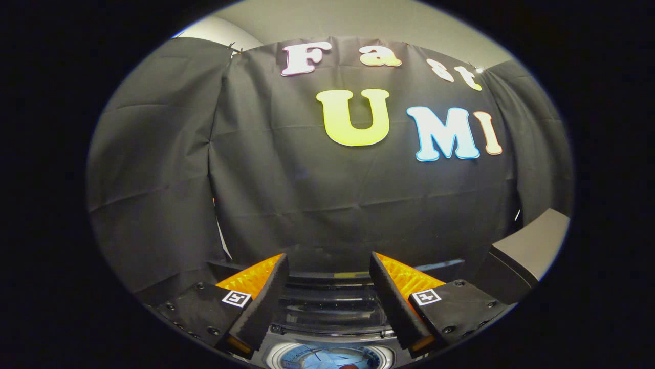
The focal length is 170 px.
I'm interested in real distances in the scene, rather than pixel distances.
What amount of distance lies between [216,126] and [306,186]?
513mm

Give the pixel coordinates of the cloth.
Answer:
[249,222]

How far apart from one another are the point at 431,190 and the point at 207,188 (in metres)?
0.939

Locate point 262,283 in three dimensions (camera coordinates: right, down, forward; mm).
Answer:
(-47, 72, 91)

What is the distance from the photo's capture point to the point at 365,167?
684 mm

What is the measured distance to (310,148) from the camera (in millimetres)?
660

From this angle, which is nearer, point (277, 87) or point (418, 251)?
point (277, 87)

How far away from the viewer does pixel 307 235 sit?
674 millimetres

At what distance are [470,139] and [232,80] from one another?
1.245 m

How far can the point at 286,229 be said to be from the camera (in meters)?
0.657

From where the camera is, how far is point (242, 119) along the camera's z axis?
0.578 metres

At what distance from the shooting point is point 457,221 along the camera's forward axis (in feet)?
2.137

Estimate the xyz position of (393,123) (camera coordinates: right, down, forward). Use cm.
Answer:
(27.5, -34.9, 65.8)

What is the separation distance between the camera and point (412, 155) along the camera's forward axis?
66.4 cm

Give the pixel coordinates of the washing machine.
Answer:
(332,302)

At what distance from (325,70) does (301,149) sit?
0.496 m

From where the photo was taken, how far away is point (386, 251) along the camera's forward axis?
694 mm
